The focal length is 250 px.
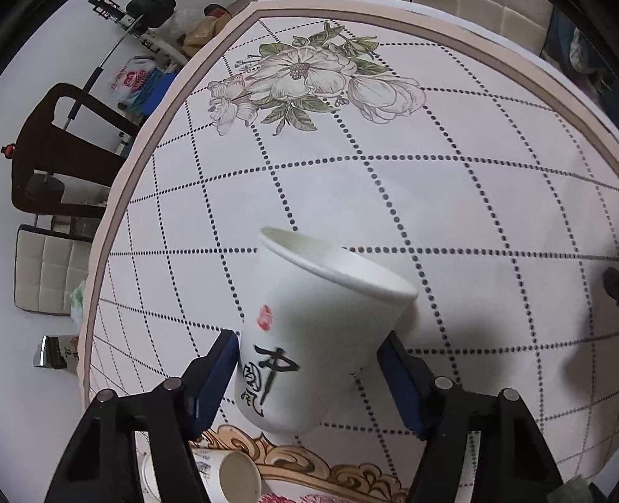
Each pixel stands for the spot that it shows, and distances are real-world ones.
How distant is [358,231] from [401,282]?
0.129ft

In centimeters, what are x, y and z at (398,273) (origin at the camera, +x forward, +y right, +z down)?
(13.5, 5.0, 1.2)

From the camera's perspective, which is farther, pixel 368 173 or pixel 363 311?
pixel 368 173

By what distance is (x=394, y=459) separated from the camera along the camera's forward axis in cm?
11.9

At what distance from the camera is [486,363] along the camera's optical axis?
4.37 inches

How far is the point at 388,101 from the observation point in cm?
14.5

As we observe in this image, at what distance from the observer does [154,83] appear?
3.473ft

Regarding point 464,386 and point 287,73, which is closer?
point 464,386

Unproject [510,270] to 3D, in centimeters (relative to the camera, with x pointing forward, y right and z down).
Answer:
(11.2, 11.8, 0.9)

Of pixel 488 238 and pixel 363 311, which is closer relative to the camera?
pixel 363 311

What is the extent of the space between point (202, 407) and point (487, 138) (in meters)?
0.204

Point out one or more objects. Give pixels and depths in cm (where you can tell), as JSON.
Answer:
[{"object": "dark wooden chair", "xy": [64, 153]}, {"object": "white paper cup", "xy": [317, 337], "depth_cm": 8.2}, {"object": "round table", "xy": [162, 161], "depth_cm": 21.4}, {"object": "cushioned seat", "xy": [48, 267]}]

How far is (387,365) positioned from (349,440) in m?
0.088

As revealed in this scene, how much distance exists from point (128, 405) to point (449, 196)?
180 millimetres

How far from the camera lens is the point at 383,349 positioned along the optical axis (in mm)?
99

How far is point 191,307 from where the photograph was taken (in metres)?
0.181

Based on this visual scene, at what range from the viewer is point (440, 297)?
0.126 m

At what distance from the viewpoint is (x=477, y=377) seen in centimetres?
11.1
